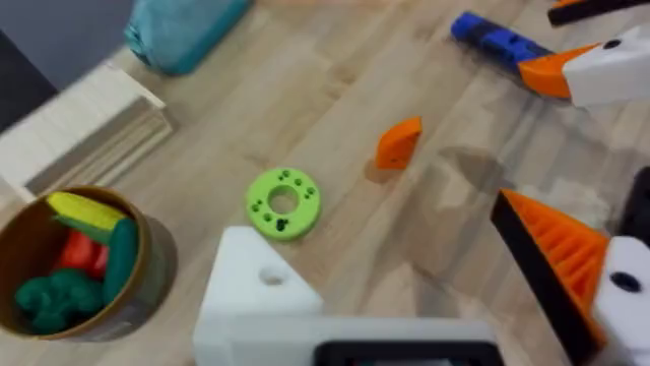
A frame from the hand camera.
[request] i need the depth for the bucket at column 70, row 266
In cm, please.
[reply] 36.5
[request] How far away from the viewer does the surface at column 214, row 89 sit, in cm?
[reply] 53.2
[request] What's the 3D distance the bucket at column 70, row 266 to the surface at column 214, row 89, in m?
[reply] 0.290
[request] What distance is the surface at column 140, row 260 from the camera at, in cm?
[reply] 32.9
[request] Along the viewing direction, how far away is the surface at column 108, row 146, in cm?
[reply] 45.6
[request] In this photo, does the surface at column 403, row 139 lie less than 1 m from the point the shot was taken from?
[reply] yep
